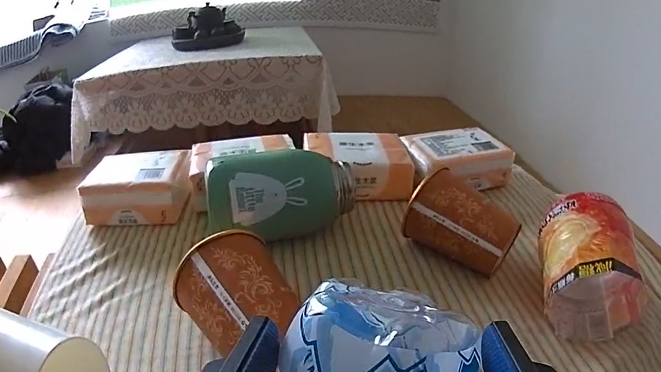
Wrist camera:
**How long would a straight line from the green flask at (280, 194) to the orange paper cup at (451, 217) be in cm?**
13.5 cm

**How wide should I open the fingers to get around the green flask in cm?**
7.2 cm

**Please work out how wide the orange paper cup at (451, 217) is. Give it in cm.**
5.9 cm

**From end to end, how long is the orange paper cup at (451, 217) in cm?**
8.9 cm

